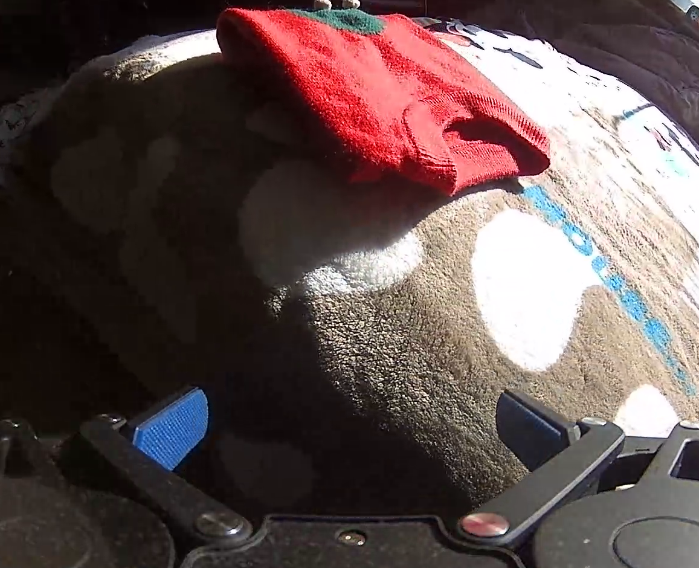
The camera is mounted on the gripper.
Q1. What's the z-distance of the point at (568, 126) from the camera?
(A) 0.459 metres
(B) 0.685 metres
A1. (A) 0.459 metres

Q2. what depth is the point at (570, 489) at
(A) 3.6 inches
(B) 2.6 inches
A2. (B) 2.6 inches

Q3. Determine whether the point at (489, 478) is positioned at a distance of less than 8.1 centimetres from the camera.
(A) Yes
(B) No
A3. (B) No

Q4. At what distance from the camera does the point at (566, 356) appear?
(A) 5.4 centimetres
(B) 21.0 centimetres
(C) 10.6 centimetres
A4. (B) 21.0 centimetres

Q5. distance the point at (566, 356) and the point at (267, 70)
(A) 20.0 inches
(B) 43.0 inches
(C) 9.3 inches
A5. (C) 9.3 inches

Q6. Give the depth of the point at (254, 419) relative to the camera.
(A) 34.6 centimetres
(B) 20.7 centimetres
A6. (B) 20.7 centimetres

